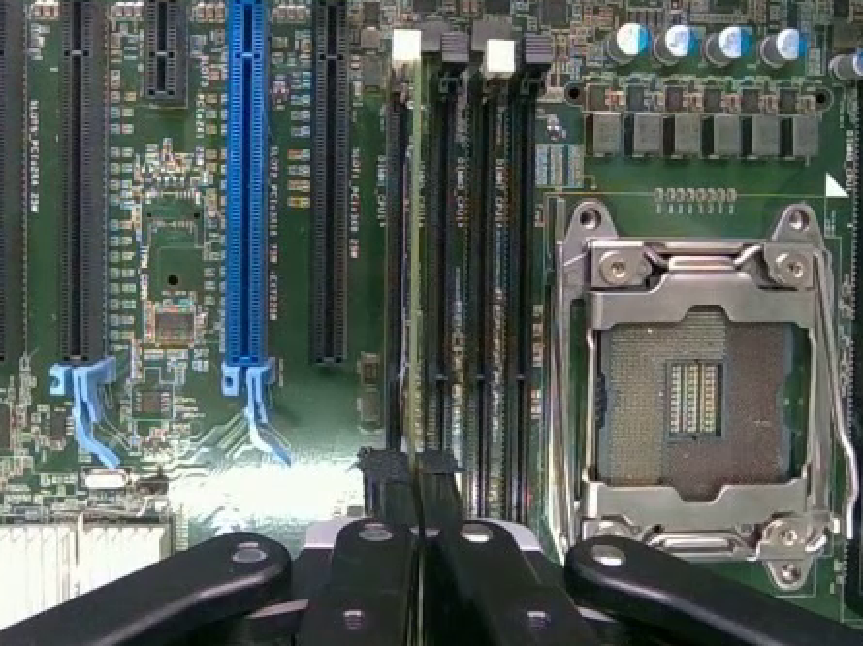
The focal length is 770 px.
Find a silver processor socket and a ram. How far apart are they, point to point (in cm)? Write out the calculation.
Silver processor socket: at (703, 383), depth ≈ 19.8 cm
Ram: at (417, 264), depth ≈ 19.2 cm
Difference in the image plane ≈ 8.1 cm
Depth difference = 19.8 − 19.2 = 0.6 cm
Total distance = √(difference in the image plane² + depth difference²) = √(8.1² + 0.6²) = 8.1 cm
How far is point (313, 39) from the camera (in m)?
0.191
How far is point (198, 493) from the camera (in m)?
0.196
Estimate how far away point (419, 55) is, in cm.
18.6
